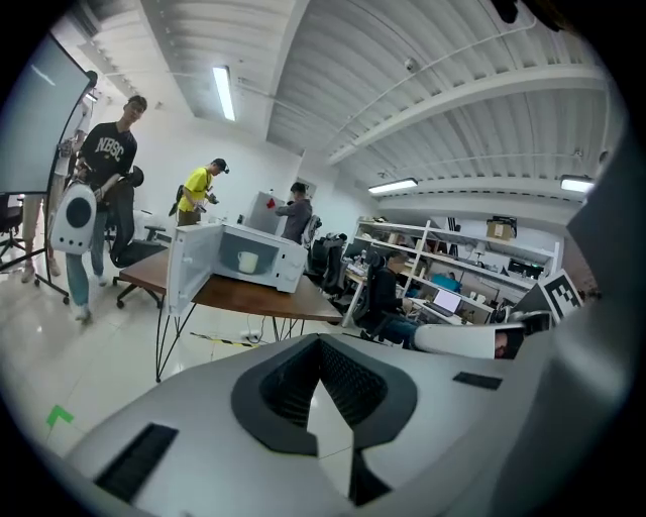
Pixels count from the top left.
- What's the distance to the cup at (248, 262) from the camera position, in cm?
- About 70.0 centimeters.
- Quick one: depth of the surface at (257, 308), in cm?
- About 55.4 centimeters.
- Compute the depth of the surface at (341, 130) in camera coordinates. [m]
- About 2.117 meters.
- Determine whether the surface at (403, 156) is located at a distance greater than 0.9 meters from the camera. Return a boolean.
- True
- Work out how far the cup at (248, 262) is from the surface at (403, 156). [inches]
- About 114.6 inches.
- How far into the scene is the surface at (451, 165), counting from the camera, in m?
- About 1.787 meters.
